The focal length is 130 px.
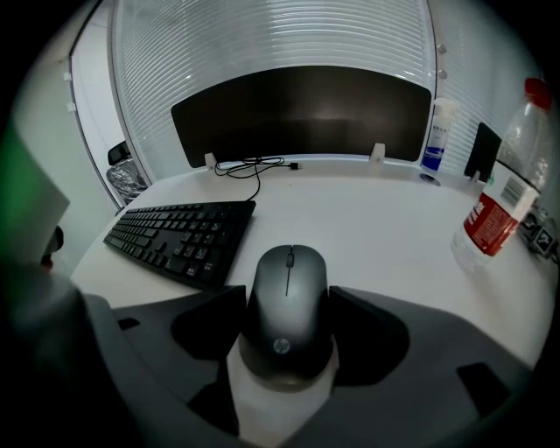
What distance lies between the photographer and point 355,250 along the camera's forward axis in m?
0.13

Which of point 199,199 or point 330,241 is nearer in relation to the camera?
point 330,241

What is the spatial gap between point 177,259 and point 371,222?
24.5cm

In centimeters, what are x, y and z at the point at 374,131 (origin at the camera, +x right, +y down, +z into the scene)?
(25.1, -25.5, 27.8)

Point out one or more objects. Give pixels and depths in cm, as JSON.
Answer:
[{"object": "mouse", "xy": [289, 281], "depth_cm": 9.5}]

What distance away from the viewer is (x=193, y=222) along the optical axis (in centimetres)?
16.4

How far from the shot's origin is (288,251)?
11.3 centimetres

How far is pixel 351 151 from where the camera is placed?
332mm

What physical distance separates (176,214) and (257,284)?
19.1cm

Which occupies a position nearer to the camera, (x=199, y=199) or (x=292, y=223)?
(x=292, y=223)

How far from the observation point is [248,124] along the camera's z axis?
315 mm

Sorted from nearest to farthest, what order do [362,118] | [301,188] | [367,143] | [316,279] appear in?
[316,279] → [301,188] → [362,118] → [367,143]

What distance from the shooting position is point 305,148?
0.35m

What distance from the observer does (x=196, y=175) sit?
1.345ft

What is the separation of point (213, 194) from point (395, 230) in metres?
0.33

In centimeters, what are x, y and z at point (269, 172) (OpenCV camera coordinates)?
(-3.4, -12.7, 31.4)

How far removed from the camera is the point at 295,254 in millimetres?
111

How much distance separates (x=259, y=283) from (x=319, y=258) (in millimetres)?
56
